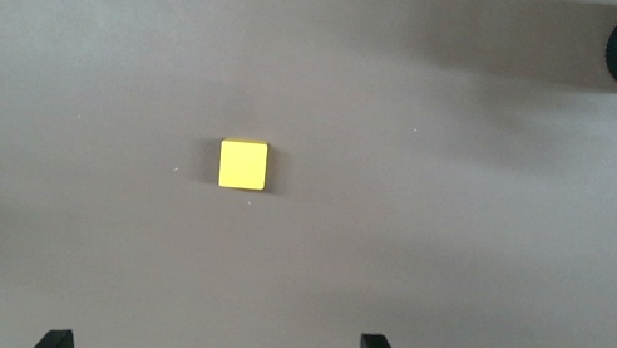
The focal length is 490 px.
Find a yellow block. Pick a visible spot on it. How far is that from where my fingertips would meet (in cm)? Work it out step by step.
Where the fingertips would meet: at (222, 346), depth ≈ 16.4 cm
Yellow block: at (243, 157), depth ≈ 53.0 cm
Forward = object depth - fingertip depth = 53.0 - 16.4 = 36.6 cm
Right of the fingertips ≈ 0.0 cm
Down from the fingertips ≈ -7.2 cm
Straight-line distance = sqrt(forward^2 + right^2 + down^2) = sqrt(36.6^2 + 0.0^2 + (-7.2)^2) = 37.3 cm
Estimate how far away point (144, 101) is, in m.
0.569
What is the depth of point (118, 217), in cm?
58.8
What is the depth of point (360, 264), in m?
0.583
